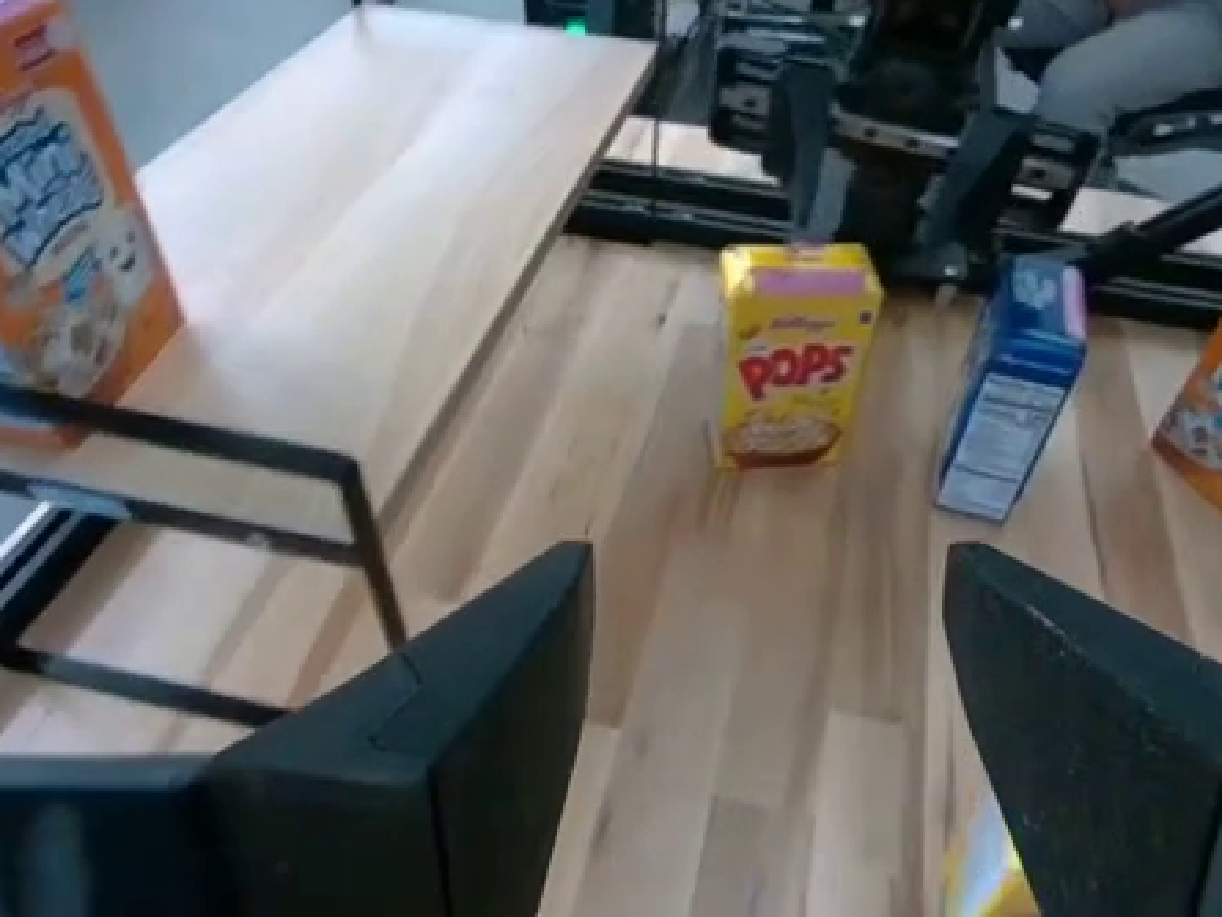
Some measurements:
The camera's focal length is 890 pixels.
Would the blue cereal box near (1028, 350) be too wide to fit between fingers spread 0.87 inches apart? Answer yes or no. -> yes
Work out the camera-relative left/right, up/down and forward/back move that takes the blue cereal box near (1028, 350) to the spot where the yellow cereal box near (800, 289) is. (Unit: inches) Positive means right and down and forward. -> -4.1, -1.2, +0.6
